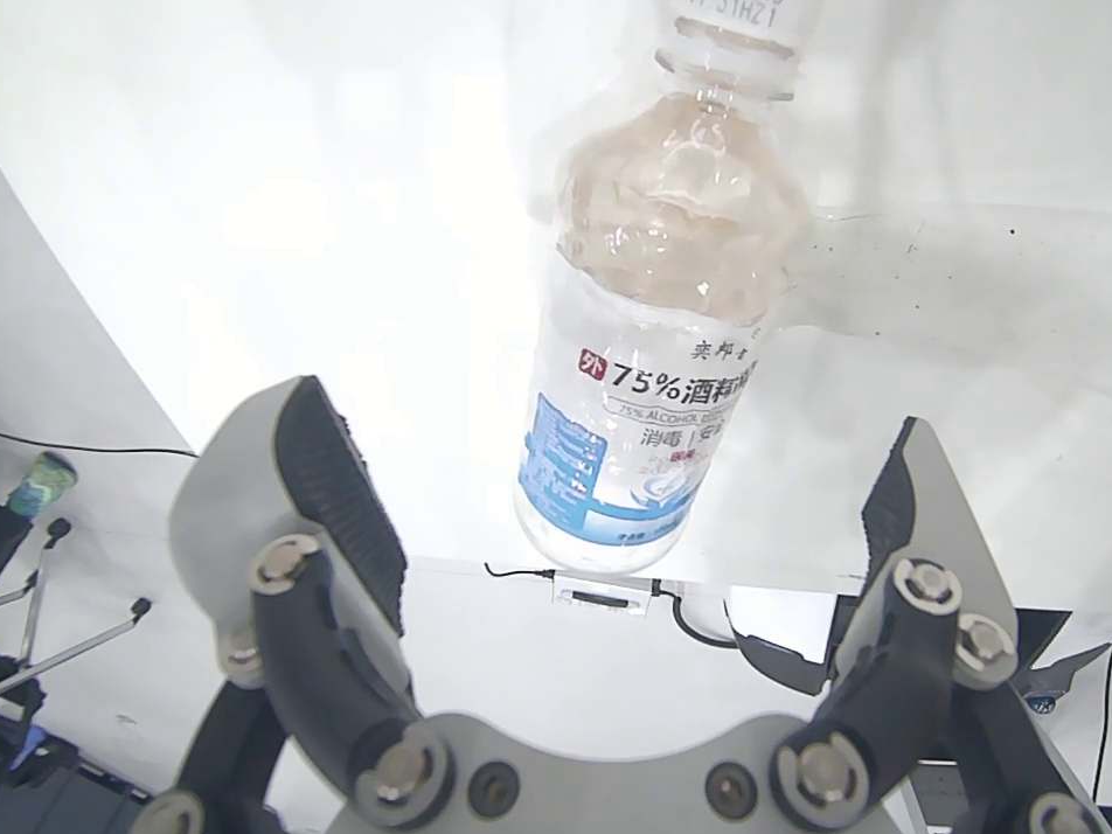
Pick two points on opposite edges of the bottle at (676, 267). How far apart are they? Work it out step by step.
Actual size ≈ 5.6 cm
Endpoints: (556, 244), (787, 289)
Apparent size = √((787 − 556)² + (289 − 244)²) = 235 px
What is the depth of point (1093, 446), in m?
0.21
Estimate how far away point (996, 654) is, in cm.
8.0
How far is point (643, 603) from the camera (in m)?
1.37
